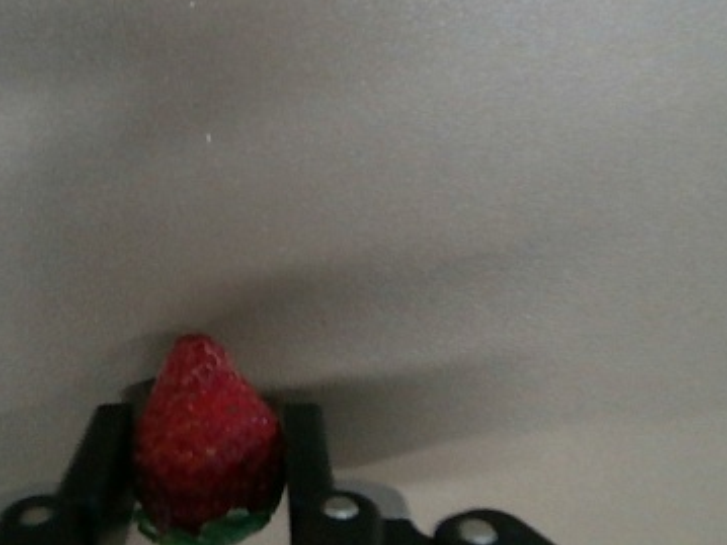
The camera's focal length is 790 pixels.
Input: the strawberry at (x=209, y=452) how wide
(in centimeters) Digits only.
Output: 2.7
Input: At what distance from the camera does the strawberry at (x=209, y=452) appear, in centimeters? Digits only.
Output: 13.5
